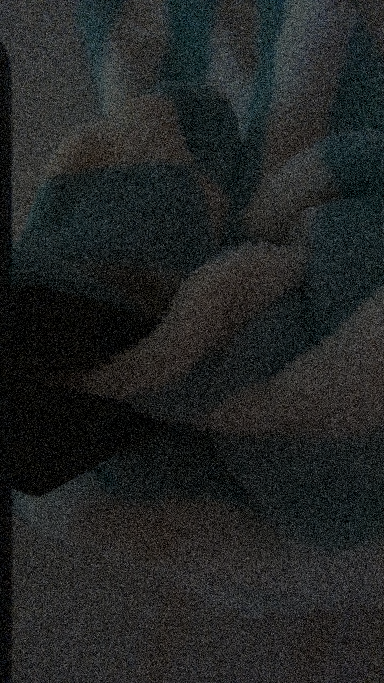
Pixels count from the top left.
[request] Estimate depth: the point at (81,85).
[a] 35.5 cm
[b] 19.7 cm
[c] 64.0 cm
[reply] [b]
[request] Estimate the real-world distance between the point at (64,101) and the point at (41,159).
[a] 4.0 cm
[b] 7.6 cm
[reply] [a]
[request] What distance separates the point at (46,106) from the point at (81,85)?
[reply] 2.4 cm
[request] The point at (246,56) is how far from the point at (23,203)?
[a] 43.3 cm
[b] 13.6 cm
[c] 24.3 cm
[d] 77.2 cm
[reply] [b]
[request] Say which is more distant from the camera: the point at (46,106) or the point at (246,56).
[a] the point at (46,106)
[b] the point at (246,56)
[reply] [a]
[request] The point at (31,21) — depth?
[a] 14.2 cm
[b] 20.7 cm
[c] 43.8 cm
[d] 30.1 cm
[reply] [b]
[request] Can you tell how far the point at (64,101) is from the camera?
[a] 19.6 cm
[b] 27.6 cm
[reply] [a]
